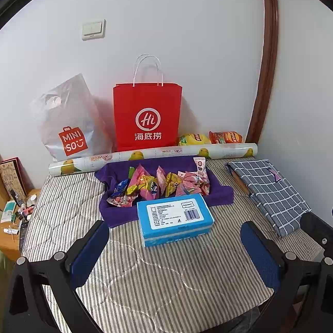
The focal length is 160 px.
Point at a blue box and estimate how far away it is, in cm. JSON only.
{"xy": [175, 219], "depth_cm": 32.1}
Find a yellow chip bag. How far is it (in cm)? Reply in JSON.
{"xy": [194, 139], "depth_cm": 65.5}
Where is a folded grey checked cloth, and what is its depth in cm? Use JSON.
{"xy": [268, 188], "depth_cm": 48.6}
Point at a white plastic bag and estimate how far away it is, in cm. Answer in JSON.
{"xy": [69, 123], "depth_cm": 39.3}
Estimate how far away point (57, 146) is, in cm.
43.3
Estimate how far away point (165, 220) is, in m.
0.318
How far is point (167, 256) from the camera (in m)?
0.309
